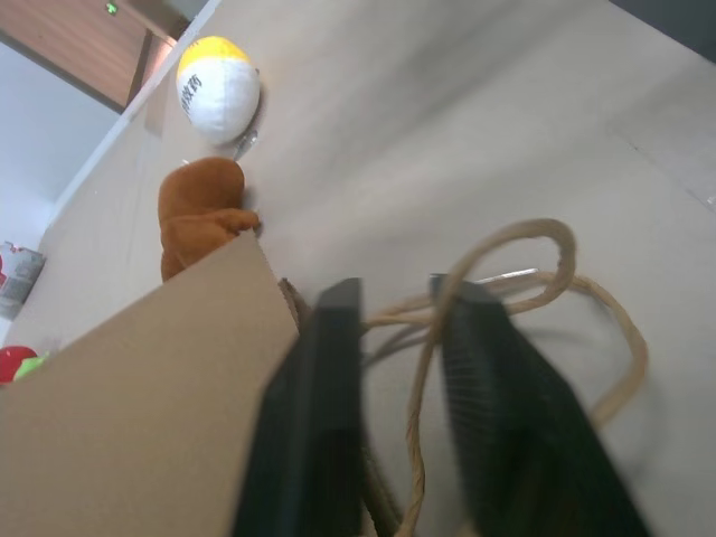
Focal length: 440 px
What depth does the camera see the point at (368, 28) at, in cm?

around 26.4 cm

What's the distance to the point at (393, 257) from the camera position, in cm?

around 17.8 cm

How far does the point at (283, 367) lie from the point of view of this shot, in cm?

around 7.4 cm

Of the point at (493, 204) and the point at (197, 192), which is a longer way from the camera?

the point at (197, 192)

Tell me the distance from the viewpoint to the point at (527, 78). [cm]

around 16.8 cm

